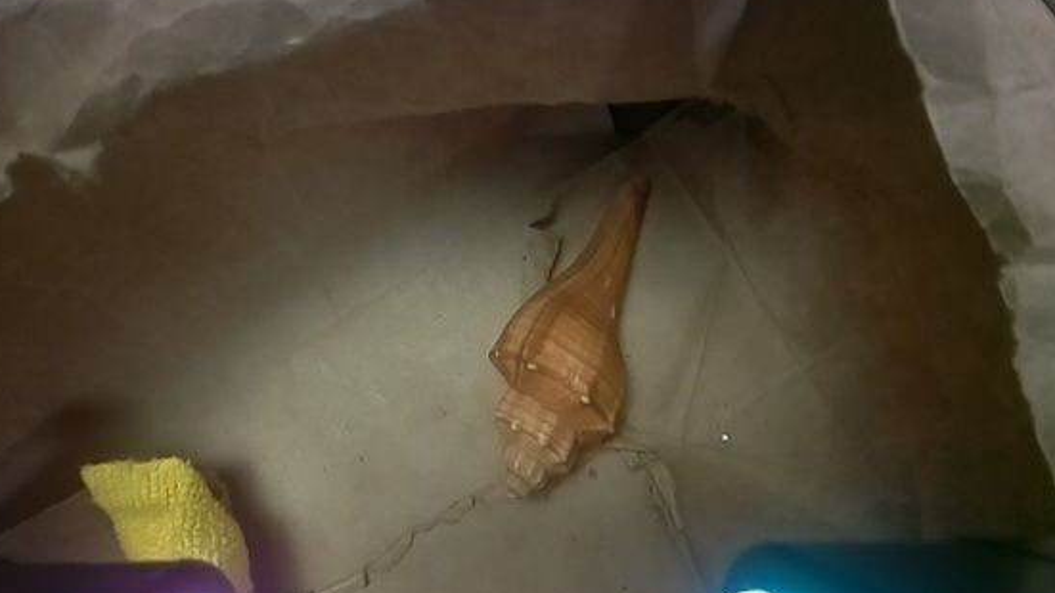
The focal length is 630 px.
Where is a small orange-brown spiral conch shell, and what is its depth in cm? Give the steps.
Position in the image: (561, 354)
Opposite edges: (505, 328), (619, 342)
Apparent span = √((619 - 505)² + (342 - 328)²) = 115 px
True span ≈ 2.7 cm
Depth = focal length × true span / apparent span = 630 × 2.7 / 115 = 14.8 cm
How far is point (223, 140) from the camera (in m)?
0.127
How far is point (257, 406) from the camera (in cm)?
16.9
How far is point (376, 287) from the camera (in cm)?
16.9
